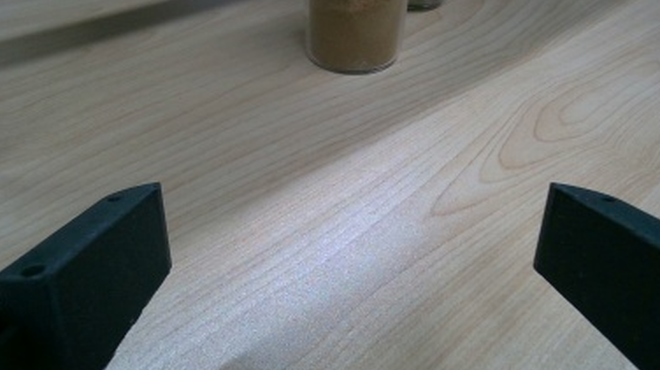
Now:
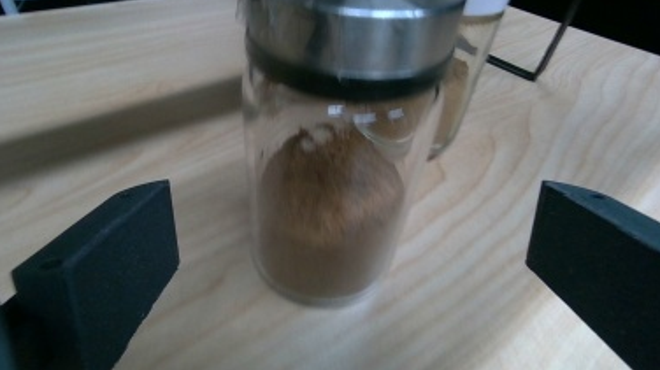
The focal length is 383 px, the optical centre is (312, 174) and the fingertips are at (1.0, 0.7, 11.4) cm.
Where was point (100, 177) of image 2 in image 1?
[196, 25]
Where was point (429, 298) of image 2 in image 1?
[425, 71]
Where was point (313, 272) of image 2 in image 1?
[347, 36]
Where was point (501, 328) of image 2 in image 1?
[471, 82]
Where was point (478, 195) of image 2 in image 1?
[466, 26]
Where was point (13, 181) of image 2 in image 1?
[141, 29]
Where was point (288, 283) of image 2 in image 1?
[331, 54]
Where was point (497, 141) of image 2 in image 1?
out of view
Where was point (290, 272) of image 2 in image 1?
[332, 42]
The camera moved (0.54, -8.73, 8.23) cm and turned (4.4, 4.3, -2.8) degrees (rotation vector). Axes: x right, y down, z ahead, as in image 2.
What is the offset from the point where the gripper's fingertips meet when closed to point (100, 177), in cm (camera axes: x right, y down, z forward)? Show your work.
Match in image 1: (196, 25)
Lens distortion: small
Corrected for the turn = (196, 25) rotated by (-4.4, -4.3, 2.8) degrees = (174, 49)
Parallax in y = 49 - 177 = -128 px
Pixels from centre = 49 - 174 = -125 px
Depth = (focal length * move down - pixels from centre * move ahead) / parallax = (383 * (-8.73) - (-125) * 8.23) / (-128) = (-3343.59 - (-1028.75)) / (-128) = -2314.84 / (-128) = 18.1 cm
Right of the camera = (x - centre x) * depth / focal length = (100 - 312) * 18.1 / 383 = -10.0 cm
Down from the camera = (y - centre y) * depth / focal length = (177 - 174) * 18.1 / 383 = 0.1 cm
Offset = (right, down, depth) - fingertips = (-10.0, 0.1, 18.1) - (1.0, 0.7, 11.4) = (-11.0, -0.6, 6.7) cm
Would closing now pinch that exact spot? no
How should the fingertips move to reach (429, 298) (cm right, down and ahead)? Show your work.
Match in image 1: (425, 71)
Lens distortion: small
Corrected for the turn = (425, 71) rotated by (-4.4, -4.3, 2.8) degrees = (397, 108)
Parallax in y = 108 - 298 = -190 px
Pixels from centre = 108 - 174 = -66 px
Depth = (focal length * move down - pixels from centre * move ahead) / parallax = (383 * (-8.73) - (-66) * 8.23) / (-190) = (-3343.59 - (-543.18)) / (-190) = -2800.41 / (-190) = 14.7 cm
Right of the camera = (x - centre x) * depth / focal length = (429 - 312) * 14.7 / 383 = 4.5 cm
Down from the camera = (y - centre y) * depth / focal length = (298 - 174) * 14.7 / 383 = 4.8 cm
Offset = (right, down, depth) - fingertips = (4.5, 4.8, 14.7) - (1.0, 0.7, 11.4) = (3.5, 4.1, 3.3) cm
Would closing now pinch that exact spot? no
